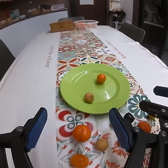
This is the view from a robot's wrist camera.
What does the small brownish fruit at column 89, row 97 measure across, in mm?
27 millimetres
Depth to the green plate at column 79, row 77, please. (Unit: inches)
13.9 inches
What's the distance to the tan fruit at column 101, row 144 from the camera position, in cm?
17.1 centimetres
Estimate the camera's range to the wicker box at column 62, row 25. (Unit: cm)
93.0 centimetres
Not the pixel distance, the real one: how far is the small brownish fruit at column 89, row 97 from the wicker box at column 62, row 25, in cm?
94.3 centimetres
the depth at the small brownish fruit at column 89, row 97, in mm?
262 millimetres
